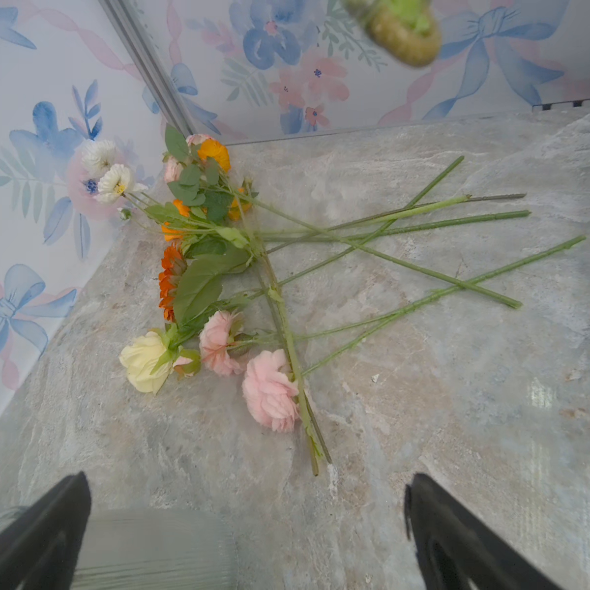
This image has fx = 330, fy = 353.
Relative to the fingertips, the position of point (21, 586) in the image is lower.
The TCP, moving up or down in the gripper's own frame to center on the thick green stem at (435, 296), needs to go 0.061 metres down.
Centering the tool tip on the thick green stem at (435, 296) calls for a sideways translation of 0.202 metres right.
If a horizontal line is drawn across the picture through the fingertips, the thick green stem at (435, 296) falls above it.
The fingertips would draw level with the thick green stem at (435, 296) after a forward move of 0.247 metres.
